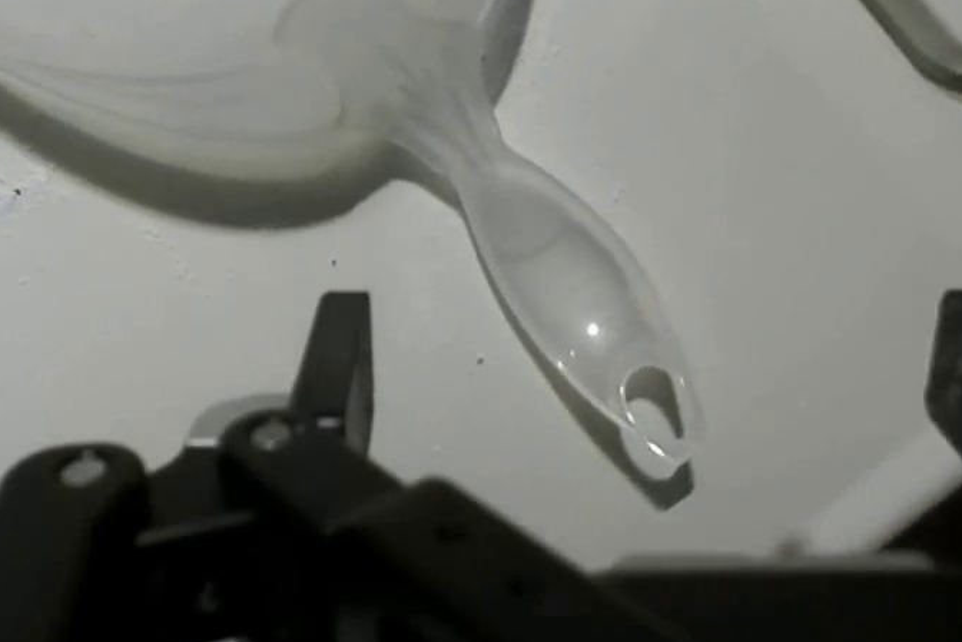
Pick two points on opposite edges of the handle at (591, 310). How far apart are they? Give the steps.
True span ≈ 12.9 cm
Opposite edges: (432, 98), (695, 448)
Span in the image = √((695 − 432)² + (448 − 98)²) = 438 px
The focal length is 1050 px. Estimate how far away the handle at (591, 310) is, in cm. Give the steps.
Depth = focal length × true span ÷ span in the image = 1050 × 12.9 ÷ 438 = 30.9 cm
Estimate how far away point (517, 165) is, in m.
0.290
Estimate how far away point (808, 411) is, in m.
0.309
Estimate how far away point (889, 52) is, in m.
0.286
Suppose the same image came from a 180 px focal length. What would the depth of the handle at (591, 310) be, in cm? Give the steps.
Depth = focal length × true span ÷ span in the image = 180 × 12.9 ÷ 438 = 5.3 cm
